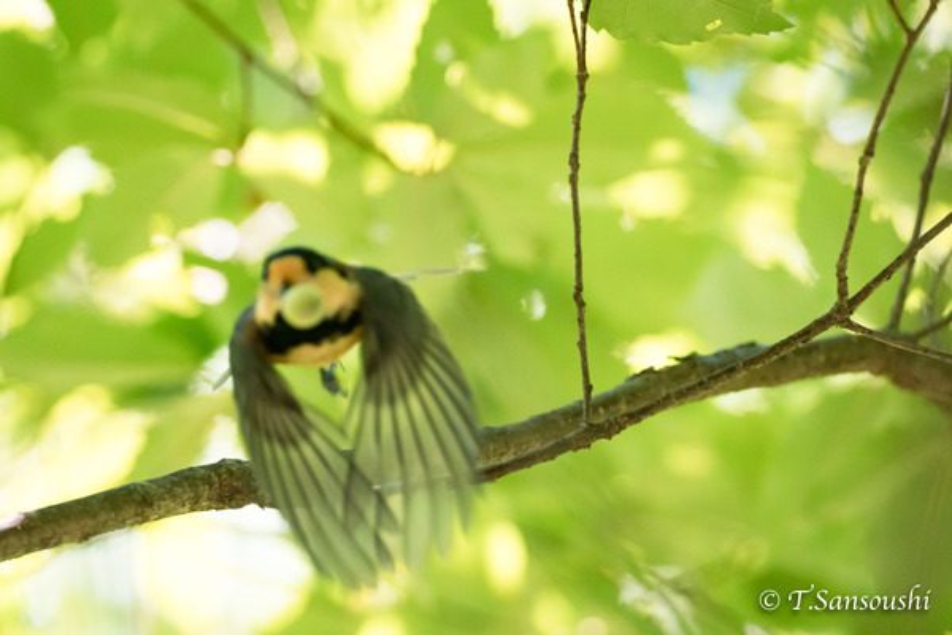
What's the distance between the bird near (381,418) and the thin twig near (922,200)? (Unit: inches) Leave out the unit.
6.0

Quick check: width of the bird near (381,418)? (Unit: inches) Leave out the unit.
2.0

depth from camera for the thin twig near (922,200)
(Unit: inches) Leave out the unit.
15.1

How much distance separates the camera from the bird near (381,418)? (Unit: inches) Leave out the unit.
13.3

